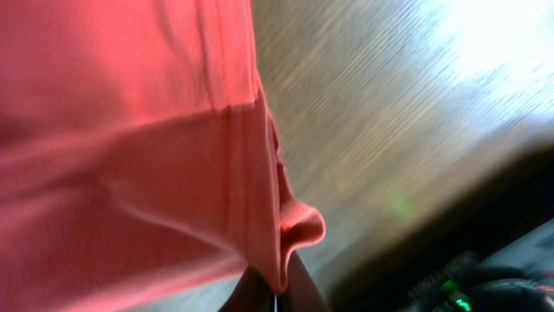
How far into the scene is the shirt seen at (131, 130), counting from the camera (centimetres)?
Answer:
12 cm
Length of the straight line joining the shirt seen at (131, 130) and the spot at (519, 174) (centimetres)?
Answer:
19 cm
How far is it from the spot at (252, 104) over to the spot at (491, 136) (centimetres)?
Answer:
12 cm
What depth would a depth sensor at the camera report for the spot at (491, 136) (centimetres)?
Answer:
13 cm
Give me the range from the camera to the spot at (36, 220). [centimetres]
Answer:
13 cm
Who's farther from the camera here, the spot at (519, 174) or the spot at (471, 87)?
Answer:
the spot at (519, 174)
